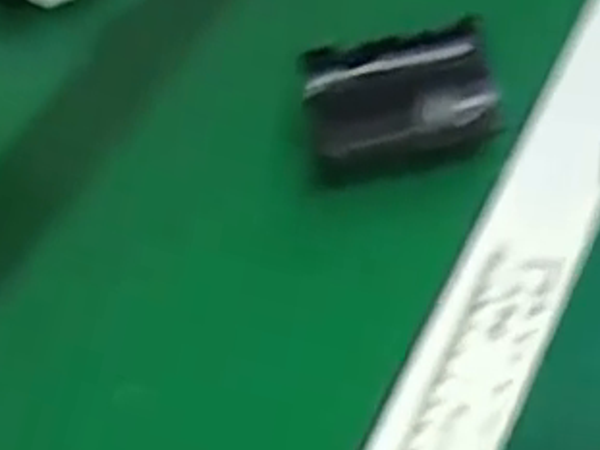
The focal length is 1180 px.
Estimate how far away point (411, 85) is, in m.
0.488
